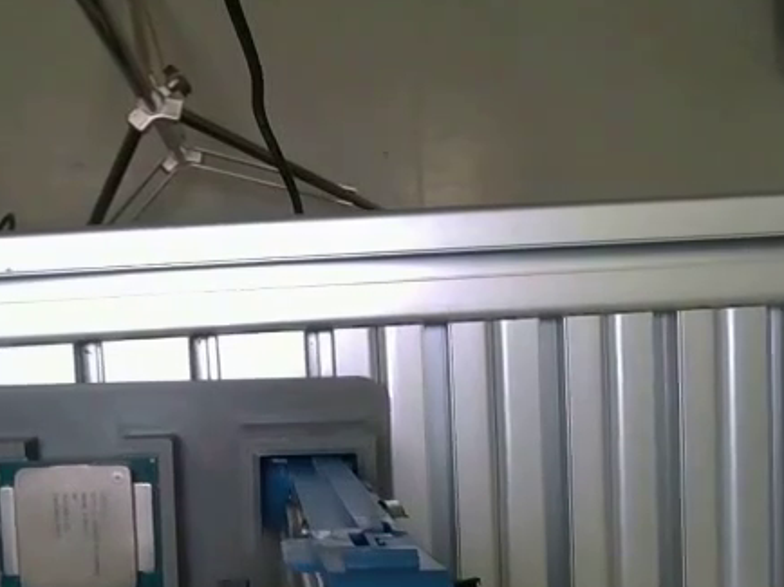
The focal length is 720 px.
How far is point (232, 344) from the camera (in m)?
0.243
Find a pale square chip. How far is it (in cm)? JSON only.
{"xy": [73, 508], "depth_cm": 22.3}
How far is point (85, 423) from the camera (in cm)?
23.4
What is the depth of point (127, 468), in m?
0.223
